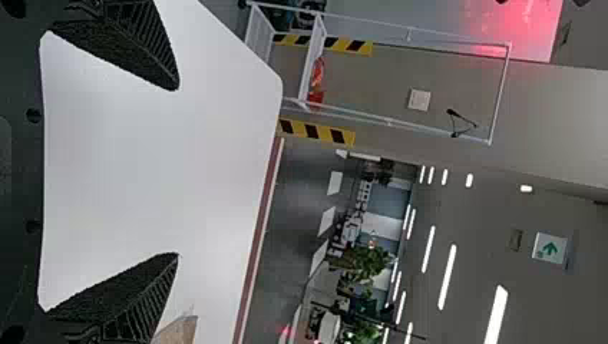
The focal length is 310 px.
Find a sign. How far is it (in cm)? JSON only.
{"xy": [549, 245], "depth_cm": 262.8}
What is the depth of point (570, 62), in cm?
331.7
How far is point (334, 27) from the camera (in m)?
2.290
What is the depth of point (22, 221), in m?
0.099
